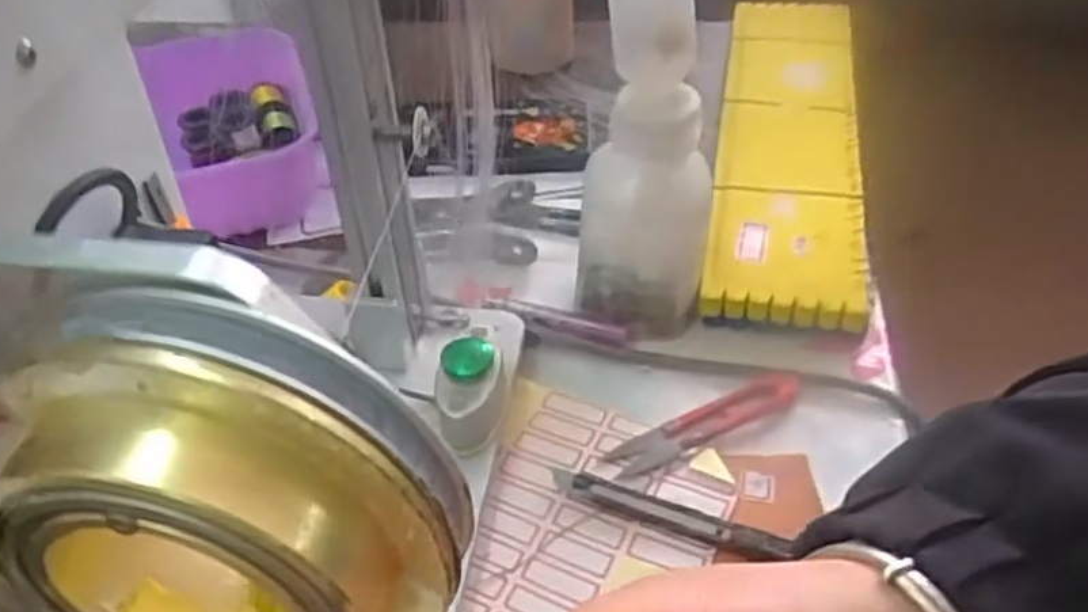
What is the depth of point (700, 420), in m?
0.419
